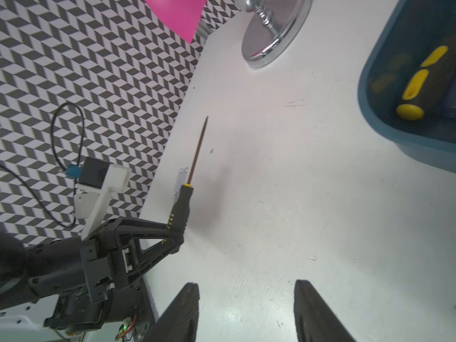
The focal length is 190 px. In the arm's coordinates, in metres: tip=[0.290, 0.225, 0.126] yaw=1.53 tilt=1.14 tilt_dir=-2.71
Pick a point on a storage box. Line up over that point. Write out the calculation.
Storage box: pixel (420, 147)
Going straight down, the gripper lands at: (330, 287)
Gap right in the picture ≈ 0.084 m
Gap up in the picture ≈ 0.062 m
Picture right, in the arm's axes = (cos(yaw), sin(yaw)) = (cos(1.53), sin(1.53)) = (0.041, 0.999)
Picture up, in the arm's axes = (-sin(yaw), cos(yaw)) = (-0.999, 0.041)
Move = gap right · picture right + gap up · picture up = 0.084 · (0.041, 0.999) + 0.062 · (-0.999, 0.041) = (-0.058, 0.086) m
New position = tip + move = (0.290, 0.225) + (-0.058, 0.086) = (0.232, 0.311) m
Distance to move = √((-0.058)² + 0.086²) = 0.104 m
Lined up before moving (within 0.02 m)? 0.104 ≥ 0.02, so no
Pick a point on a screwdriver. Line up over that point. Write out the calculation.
Screwdriver: pixel (181, 204)
Going straight down, the gripper lands at: (330, 287)
Gap right in the picture ≈ -0.164 m
Gap up in the picture ≈ 0.095 m
Picture right, in the arm's axes = (cos(yaw), sin(yaw)) = (cos(1.53), sin(1.53)) = (0.041, 0.999)
Picture up, in the arm's axes = (-sin(yaw), cos(yaw)) = (-0.999, 0.041)
Move = gap right · picture right + gap up · picture up = -0.164 · (0.041, 0.999) + 0.095 · (-0.999, 0.041) = (-0.102, -0.160) m
New position = tip + move = (0.290, 0.225) + (-0.102, -0.160) = (0.188, 0.065) m
Distance to move = √((-0.102)² + (-0.160)²) = 0.190 m
Lined up before moving (within 0.02 m)? 0.190 ≥ 0.02, so no
